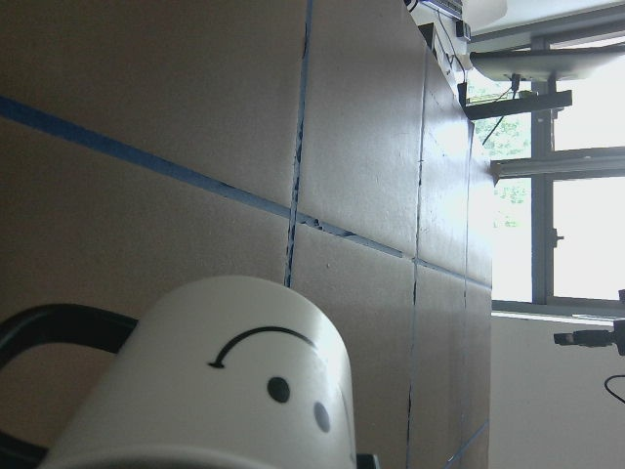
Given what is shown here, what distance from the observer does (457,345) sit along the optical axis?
1024 millimetres

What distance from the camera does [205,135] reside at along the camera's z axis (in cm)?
33.6

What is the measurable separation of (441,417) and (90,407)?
936 mm

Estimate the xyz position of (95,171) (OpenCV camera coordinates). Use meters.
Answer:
(-0.124, -0.037, 0.260)

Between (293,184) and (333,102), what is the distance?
0.128 meters

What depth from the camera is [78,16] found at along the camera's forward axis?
0.250 metres

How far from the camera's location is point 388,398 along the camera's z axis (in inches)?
26.00

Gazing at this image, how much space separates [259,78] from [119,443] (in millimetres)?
352

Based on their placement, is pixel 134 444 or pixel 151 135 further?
pixel 151 135

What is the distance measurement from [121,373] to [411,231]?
0.668 meters

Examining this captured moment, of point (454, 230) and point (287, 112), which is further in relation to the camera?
point (454, 230)

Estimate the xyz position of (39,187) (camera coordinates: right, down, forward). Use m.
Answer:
(-0.141, -0.025, 0.233)

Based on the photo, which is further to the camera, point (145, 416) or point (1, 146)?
point (1, 146)

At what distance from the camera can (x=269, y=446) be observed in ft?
0.311

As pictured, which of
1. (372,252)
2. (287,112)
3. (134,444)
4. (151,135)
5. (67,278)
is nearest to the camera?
(134,444)

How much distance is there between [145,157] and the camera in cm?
29.0

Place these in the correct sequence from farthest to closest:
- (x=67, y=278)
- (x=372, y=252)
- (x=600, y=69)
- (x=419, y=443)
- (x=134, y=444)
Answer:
1. (x=600, y=69)
2. (x=419, y=443)
3. (x=372, y=252)
4. (x=67, y=278)
5. (x=134, y=444)

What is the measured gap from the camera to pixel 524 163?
61.55 inches

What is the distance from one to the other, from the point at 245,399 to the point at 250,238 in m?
0.284

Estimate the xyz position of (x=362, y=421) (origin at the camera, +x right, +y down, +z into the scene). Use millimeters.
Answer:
(65, 238, 583)

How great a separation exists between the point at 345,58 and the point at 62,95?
14.22 inches

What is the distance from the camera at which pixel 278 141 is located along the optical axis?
41.6cm

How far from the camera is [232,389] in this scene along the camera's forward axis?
10.4 centimetres
